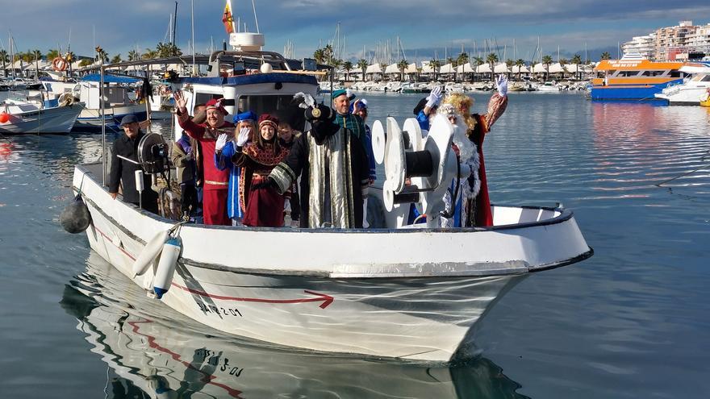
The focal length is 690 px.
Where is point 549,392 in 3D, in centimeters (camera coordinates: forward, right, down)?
(550, 155, 155)

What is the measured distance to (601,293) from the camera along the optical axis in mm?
7734

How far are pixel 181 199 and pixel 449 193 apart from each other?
3.30 meters

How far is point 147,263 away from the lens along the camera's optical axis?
20.4 ft

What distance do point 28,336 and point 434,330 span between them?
4.04 m

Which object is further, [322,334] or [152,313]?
[152,313]

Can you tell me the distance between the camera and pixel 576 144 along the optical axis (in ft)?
79.9

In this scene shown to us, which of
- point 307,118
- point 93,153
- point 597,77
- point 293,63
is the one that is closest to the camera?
point 307,118

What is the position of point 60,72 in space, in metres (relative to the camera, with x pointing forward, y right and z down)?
(42.47, -18.21, -7.84)

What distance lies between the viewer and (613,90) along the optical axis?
65.2 m

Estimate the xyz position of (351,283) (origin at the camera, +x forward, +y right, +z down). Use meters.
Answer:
(5.23, -0.03, 0.64)

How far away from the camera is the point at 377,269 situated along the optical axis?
200 inches

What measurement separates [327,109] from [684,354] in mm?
3858

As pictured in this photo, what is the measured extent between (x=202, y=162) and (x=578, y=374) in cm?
400

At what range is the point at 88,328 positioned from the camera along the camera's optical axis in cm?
710

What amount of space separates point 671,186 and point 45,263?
11.9m

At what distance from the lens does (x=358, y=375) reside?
18.6 ft

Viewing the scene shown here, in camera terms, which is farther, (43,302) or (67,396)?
(43,302)

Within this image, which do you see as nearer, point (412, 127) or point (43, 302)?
point (412, 127)

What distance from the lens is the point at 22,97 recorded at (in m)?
52.7

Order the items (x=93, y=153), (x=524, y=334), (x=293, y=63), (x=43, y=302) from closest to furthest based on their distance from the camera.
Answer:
(x=524, y=334), (x=43, y=302), (x=293, y=63), (x=93, y=153)

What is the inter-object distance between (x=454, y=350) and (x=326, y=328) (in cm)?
108

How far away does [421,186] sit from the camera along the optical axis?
216 inches
